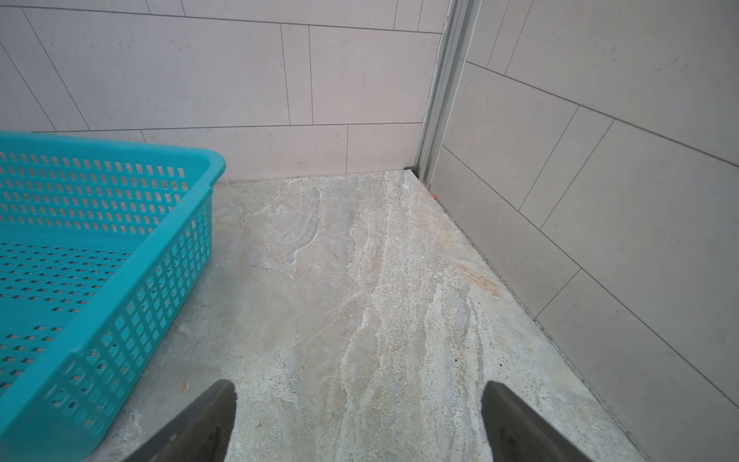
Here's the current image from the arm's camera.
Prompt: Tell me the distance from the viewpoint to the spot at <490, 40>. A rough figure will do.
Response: Its depth is about 14 inches.

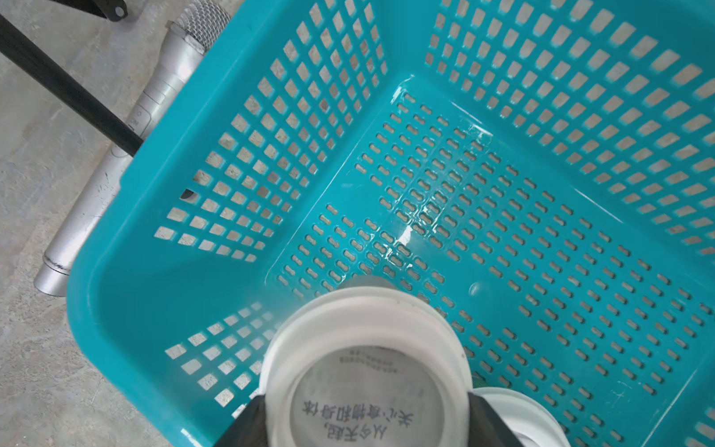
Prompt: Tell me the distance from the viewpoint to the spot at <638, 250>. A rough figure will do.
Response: Its depth is about 8 inches.

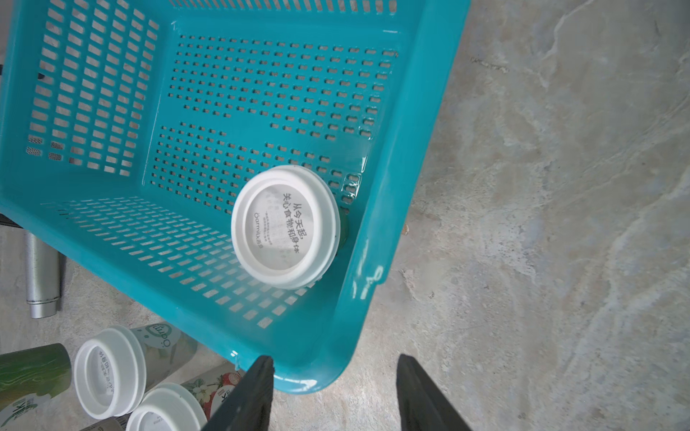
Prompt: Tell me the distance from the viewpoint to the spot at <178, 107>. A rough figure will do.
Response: Its depth is about 11 inches.

